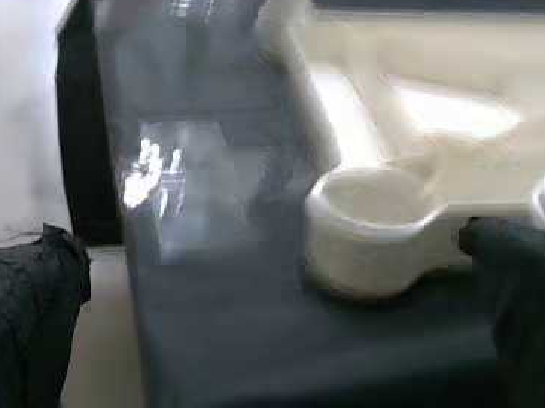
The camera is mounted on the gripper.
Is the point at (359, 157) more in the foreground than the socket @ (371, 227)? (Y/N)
N
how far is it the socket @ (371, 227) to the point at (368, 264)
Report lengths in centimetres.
about 1.5 centimetres
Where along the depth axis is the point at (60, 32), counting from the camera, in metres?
about 0.906 metres
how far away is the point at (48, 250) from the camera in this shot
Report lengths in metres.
about 0.090 metres
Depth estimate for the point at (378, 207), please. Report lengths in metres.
about 0.273 metres
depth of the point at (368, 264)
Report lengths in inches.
about 9.9 inches
